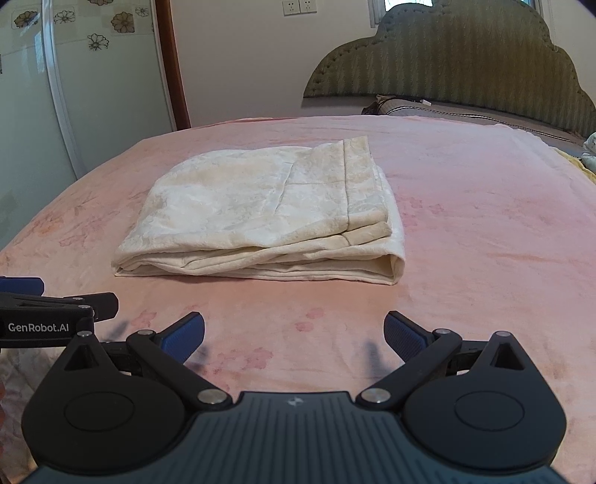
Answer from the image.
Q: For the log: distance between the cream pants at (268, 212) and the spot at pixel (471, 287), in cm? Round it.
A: 19 centimetres
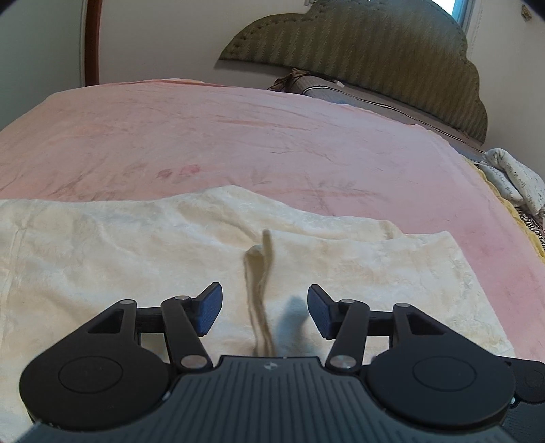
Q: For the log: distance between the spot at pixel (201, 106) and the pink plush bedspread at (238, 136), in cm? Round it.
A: 13 centimetres
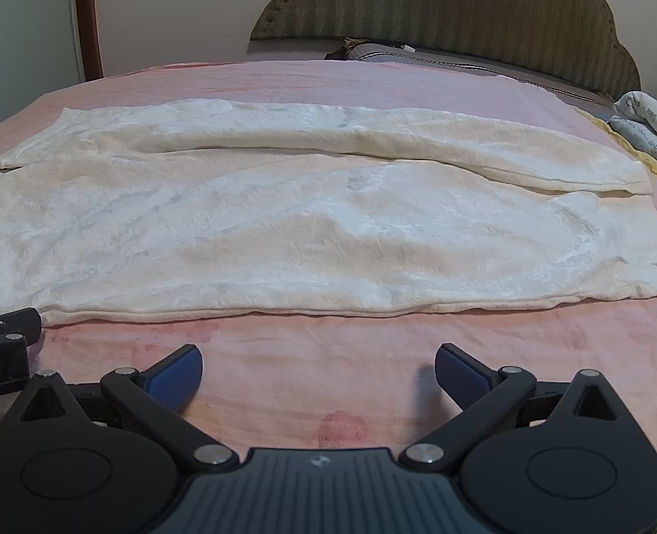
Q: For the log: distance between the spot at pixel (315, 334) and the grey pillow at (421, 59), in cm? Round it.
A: 129 centimetres
